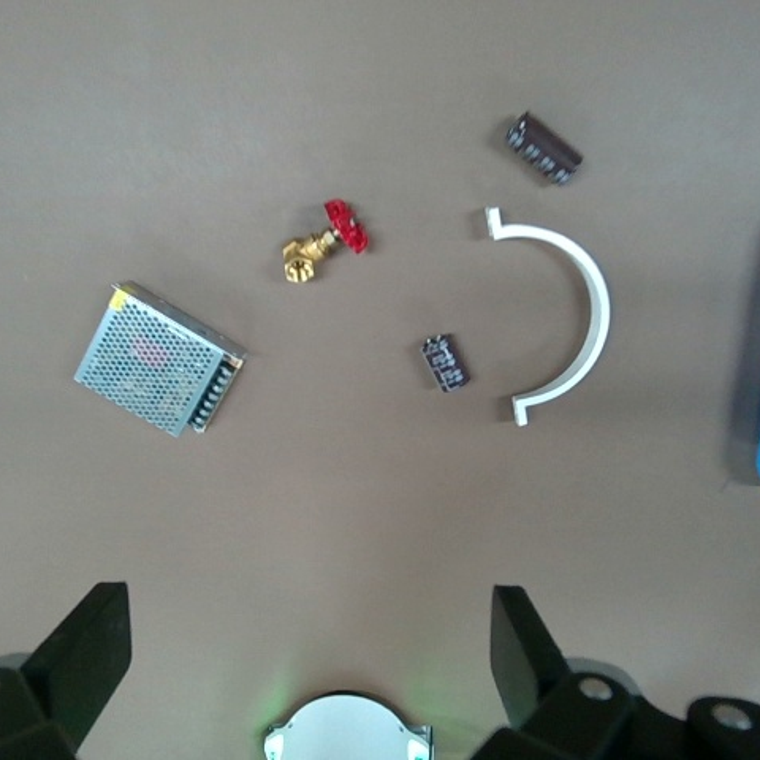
(1) What is the distance between the camera and the dark cylindrical electrolytic capacitor seen at <545, 146>? No need to be exact.
Solution: 20 inches.
